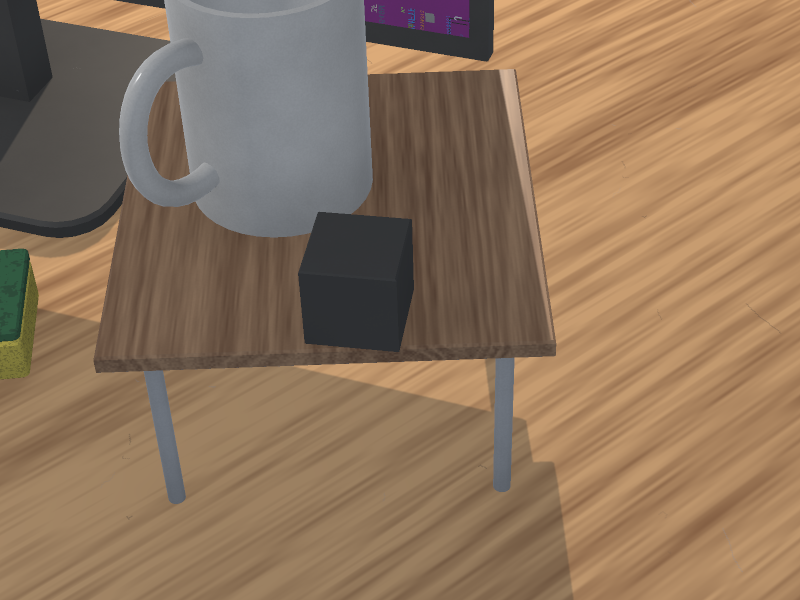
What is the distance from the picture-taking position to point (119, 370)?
0.539 metres

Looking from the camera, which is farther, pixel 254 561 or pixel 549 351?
pixel 254 561

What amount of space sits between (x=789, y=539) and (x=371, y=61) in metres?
0.384

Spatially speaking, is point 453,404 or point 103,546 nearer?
point 103,546

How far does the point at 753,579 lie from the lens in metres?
0.573

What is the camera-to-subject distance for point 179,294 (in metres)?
0.559

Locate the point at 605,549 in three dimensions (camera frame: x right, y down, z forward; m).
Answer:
(0.079, 0.096, 0.585)

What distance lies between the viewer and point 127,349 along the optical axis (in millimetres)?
538

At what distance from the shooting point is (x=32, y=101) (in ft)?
2.657

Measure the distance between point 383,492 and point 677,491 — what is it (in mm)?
118

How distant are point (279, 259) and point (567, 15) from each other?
1.213ft

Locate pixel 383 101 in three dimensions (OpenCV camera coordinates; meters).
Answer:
(-0.007, -0.085, 0.650)

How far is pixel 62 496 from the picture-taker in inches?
24.14

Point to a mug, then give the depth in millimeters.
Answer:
(259, 112), 545 millimeters

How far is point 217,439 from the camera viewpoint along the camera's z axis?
24.98 inches

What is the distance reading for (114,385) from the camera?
0.660 meters

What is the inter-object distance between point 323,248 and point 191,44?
0.283 ft

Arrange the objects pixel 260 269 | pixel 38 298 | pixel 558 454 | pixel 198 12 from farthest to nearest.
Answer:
1. pixel 38 298
2. pixel 558 454
3. pixel 260 269
4. pixel 198 12
